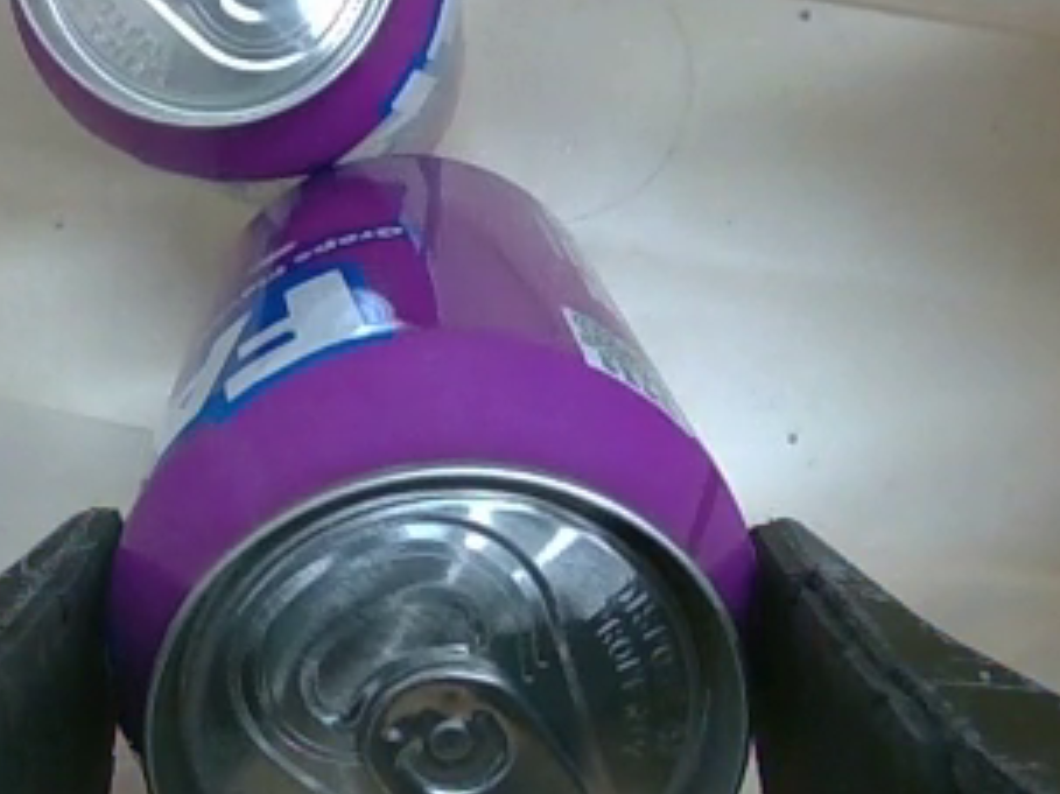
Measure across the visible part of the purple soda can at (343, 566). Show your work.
Actual size ~ 5.8 cm
Opposite edges: (121, 555), (750, 588)
Size in the image = sqrt((750 - 121)**2 + (588 - 555)**2) = 630 px
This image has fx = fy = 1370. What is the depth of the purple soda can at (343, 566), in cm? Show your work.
Depth = focal length * actual size / size in the image = 1370 * 5.8 / 630 = 12.6 cm
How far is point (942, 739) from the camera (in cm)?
8.8
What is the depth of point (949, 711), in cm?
9.2
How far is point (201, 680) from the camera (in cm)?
12.0
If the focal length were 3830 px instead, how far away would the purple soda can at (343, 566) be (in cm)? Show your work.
Depth = focal length * actual size / size in the image = 3830 * 5.8 / 630 = 35.3 cm
